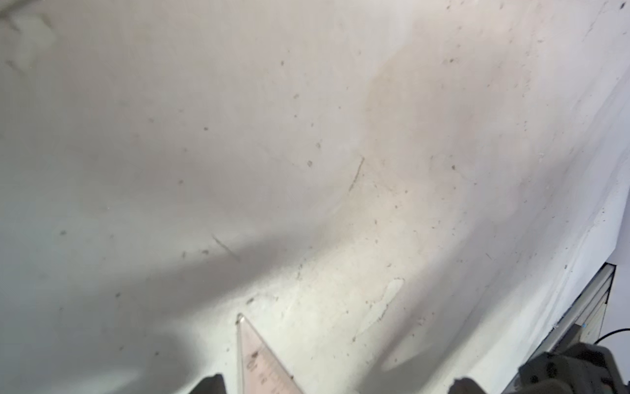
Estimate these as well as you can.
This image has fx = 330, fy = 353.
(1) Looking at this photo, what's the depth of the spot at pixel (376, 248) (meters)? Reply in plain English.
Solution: About 0.143 metres from the camera.
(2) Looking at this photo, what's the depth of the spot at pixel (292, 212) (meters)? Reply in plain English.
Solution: About 0.113 metres from the camera.
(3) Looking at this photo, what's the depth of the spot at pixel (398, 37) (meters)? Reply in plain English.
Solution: About 0.126 metres from the camera.
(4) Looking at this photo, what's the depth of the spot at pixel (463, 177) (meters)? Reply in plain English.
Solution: About 0.175 metres from the camera.
